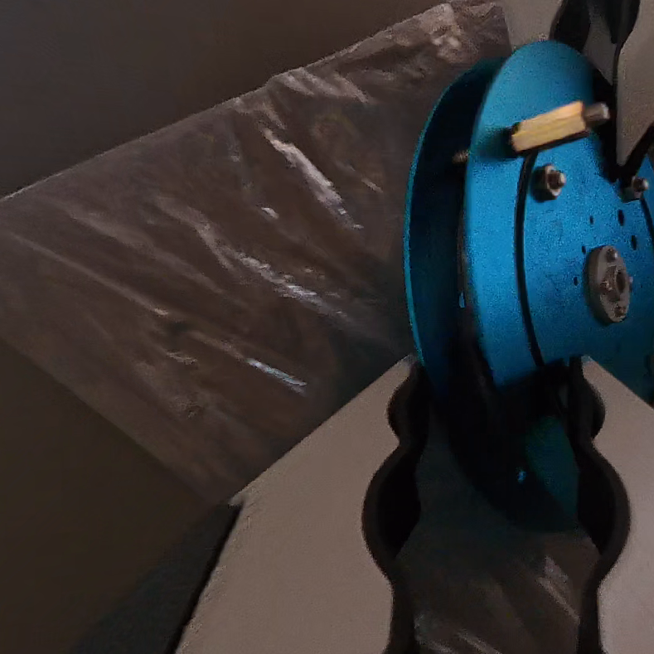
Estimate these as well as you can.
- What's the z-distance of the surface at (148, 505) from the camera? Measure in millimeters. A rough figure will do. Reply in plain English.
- The camera sees the surface at (148, 505) at a depth of 145 mm.
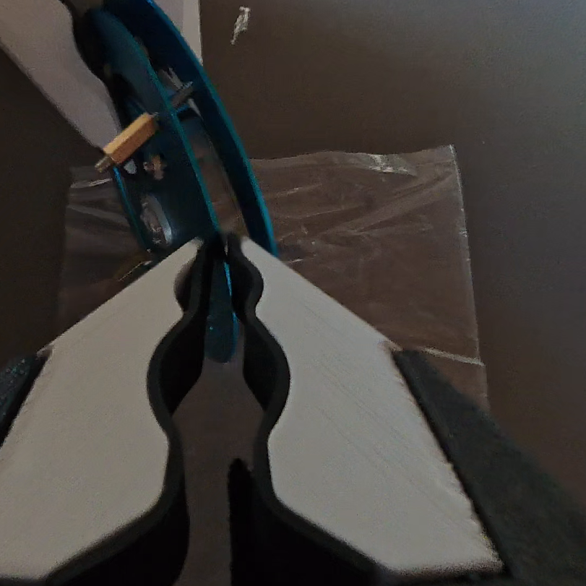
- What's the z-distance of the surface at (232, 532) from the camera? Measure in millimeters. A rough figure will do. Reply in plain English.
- The camera sees the surface at (232, 532) at a depth of 215 mm.
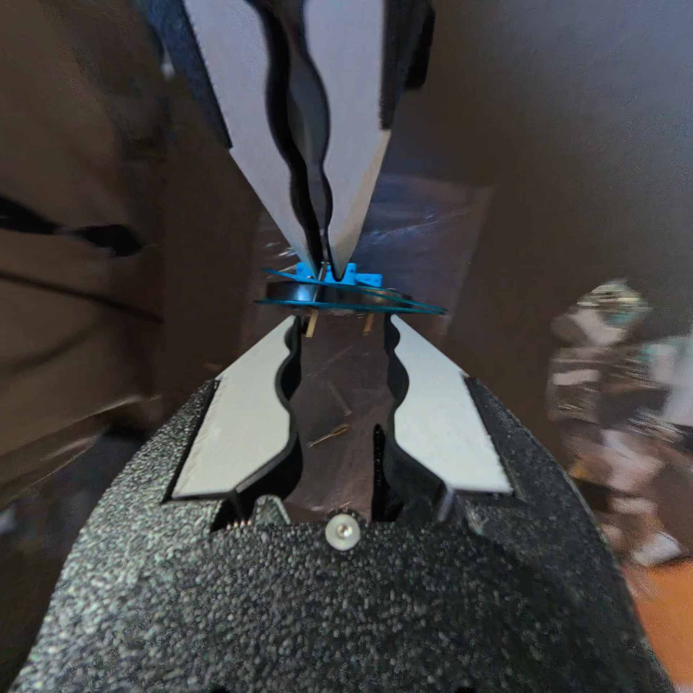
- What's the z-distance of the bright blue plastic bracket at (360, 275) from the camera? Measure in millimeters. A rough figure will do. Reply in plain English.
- The camera sees the bright blue plastic bracket at (360, 275) at a depth of 176 mm.
